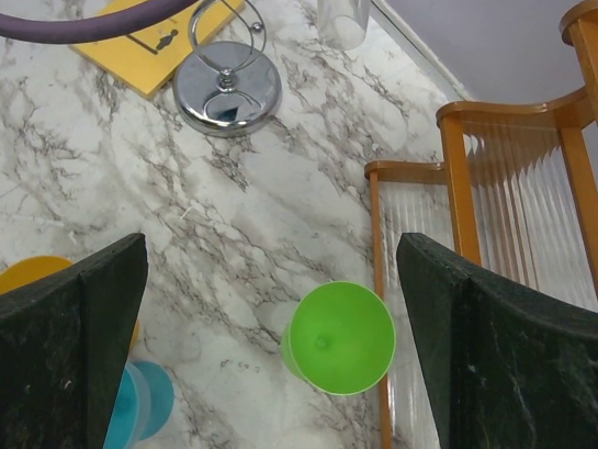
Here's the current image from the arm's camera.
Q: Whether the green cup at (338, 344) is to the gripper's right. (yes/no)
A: Yes.
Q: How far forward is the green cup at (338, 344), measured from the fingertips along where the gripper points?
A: 6.3 cm more.
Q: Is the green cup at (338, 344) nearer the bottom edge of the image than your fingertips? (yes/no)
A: Yes.
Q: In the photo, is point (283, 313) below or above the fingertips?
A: Point (283, 313) appears below the fingertips in the photo.
